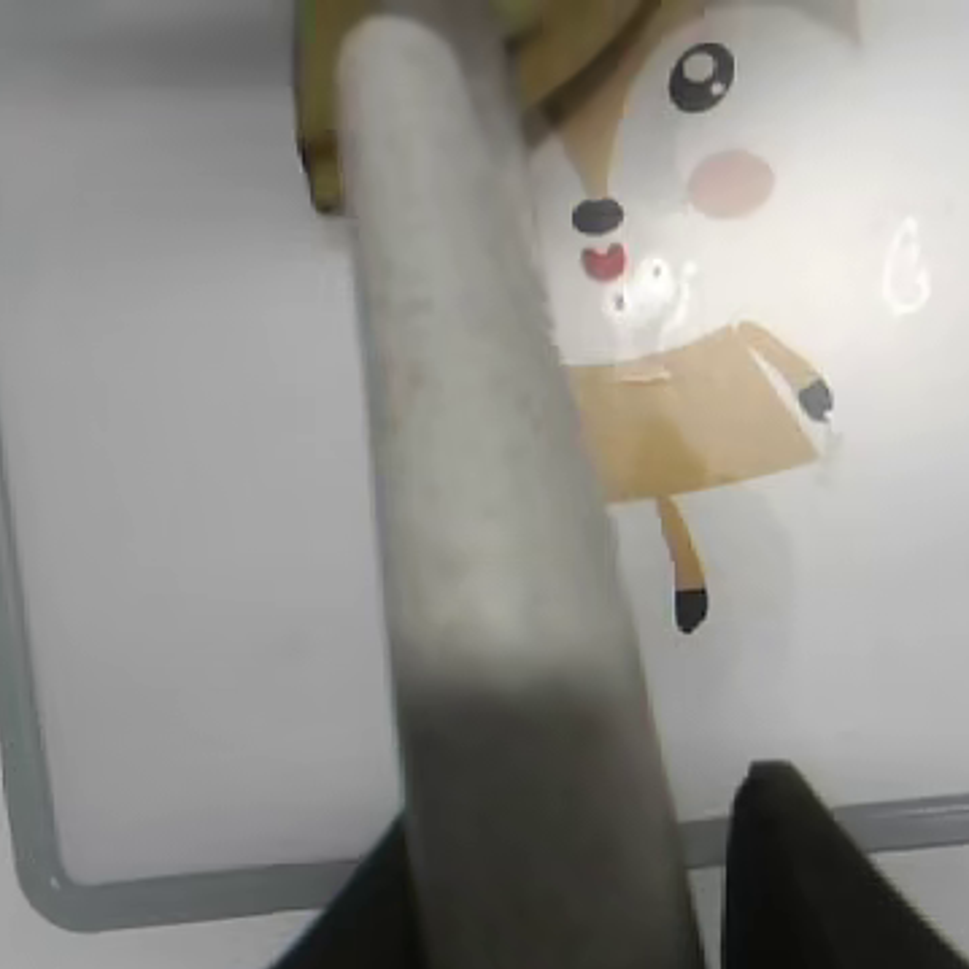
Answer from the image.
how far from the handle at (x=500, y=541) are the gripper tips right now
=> 4.5 centimeters
